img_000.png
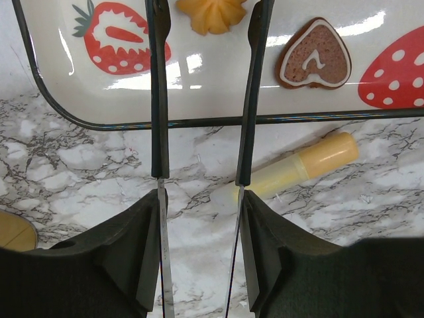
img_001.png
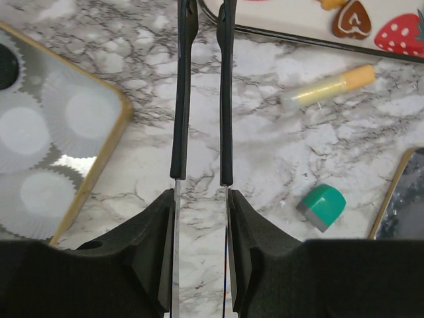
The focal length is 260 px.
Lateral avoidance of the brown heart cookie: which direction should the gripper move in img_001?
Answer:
left
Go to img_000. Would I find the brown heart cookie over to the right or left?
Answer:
right
